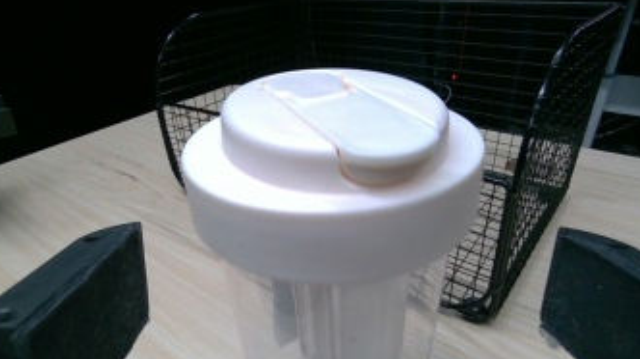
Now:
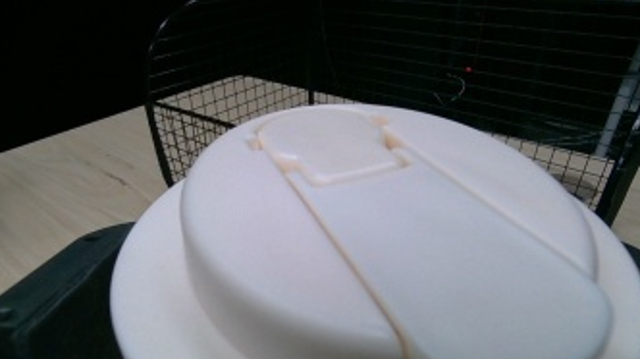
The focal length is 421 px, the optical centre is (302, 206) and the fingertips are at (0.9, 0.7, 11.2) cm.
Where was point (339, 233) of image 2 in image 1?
[310, 118]
